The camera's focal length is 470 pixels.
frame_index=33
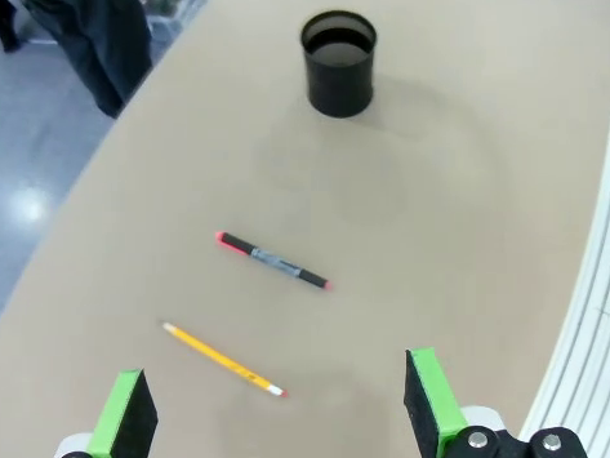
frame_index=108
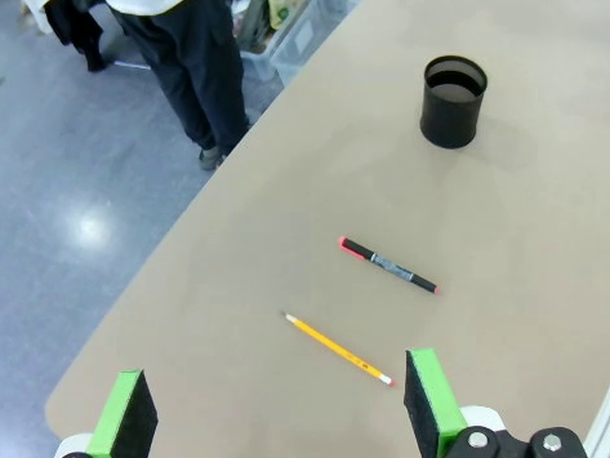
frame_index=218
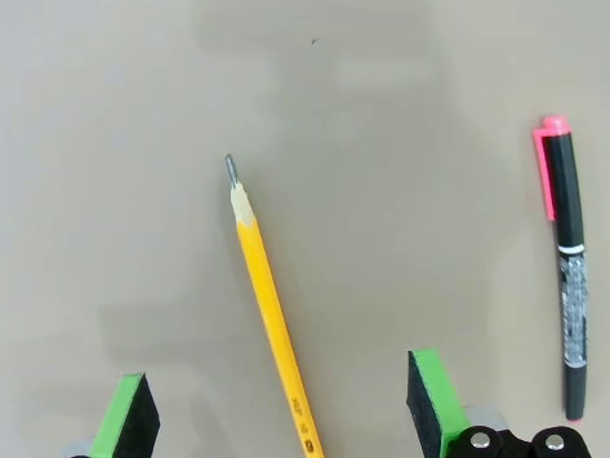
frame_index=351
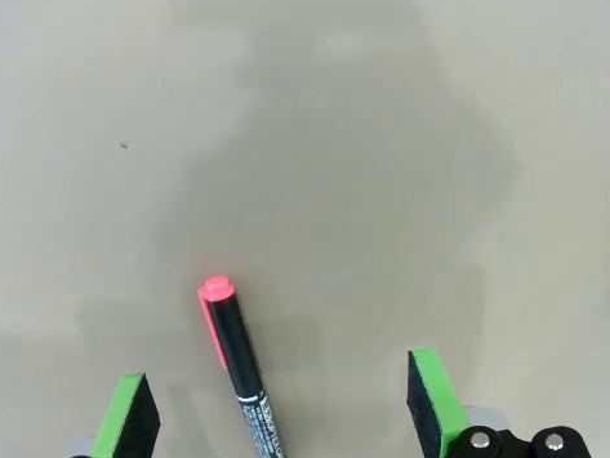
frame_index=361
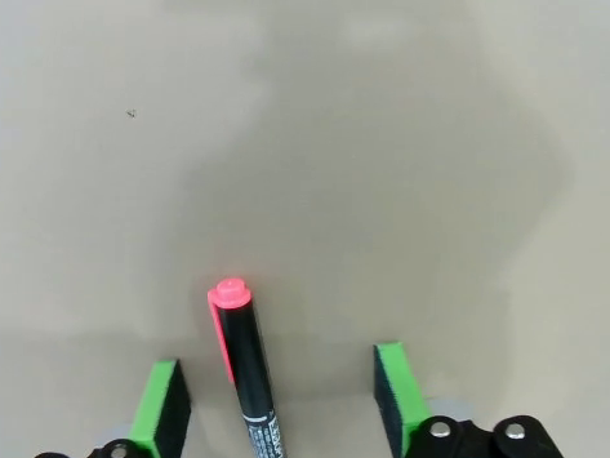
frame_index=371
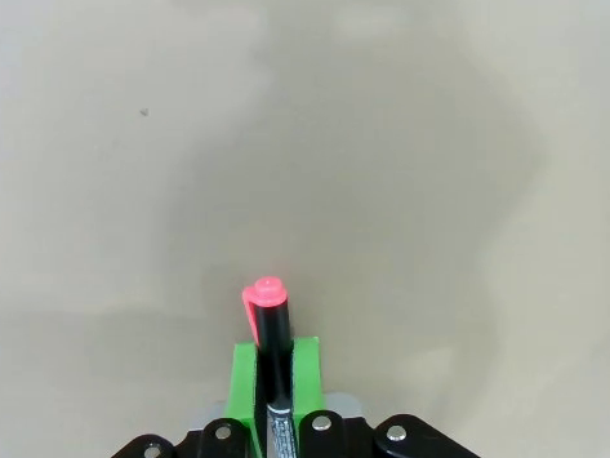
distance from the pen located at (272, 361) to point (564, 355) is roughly 0.123 m
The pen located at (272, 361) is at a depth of 0.137 m.
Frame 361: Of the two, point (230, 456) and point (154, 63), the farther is point (230, 456).
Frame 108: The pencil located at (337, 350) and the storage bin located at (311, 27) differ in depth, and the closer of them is the pencil.
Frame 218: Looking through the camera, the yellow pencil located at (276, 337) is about 0.171 m away.
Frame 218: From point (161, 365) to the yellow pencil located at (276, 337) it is 0.054 m.
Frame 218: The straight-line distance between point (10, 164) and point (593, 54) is 0.235 m.
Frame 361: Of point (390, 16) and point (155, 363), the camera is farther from point (155, 363).
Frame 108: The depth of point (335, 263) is 0.576 m.
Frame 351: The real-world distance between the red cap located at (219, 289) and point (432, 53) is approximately 0.106 m.
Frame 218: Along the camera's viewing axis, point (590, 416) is 0.185 m out.
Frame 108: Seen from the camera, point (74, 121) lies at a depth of 2.083 m.
